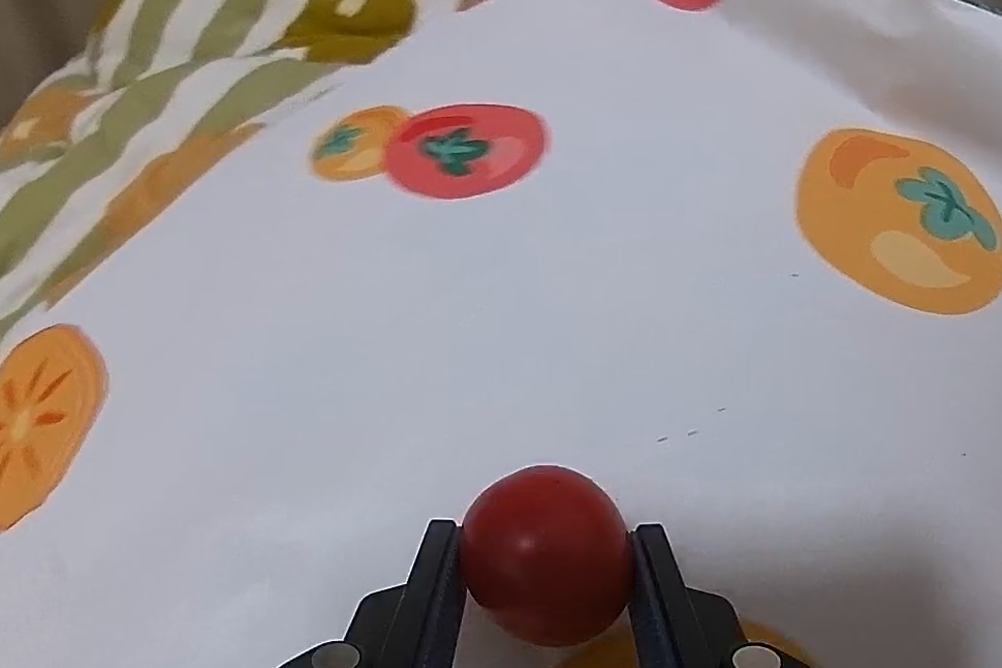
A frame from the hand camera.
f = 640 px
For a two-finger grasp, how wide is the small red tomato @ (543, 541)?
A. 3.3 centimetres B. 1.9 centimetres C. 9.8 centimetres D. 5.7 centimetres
A
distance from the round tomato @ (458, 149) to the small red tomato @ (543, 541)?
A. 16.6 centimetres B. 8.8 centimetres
A
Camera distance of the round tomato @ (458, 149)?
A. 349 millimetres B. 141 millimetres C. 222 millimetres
C
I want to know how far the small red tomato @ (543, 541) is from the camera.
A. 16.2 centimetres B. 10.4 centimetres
B
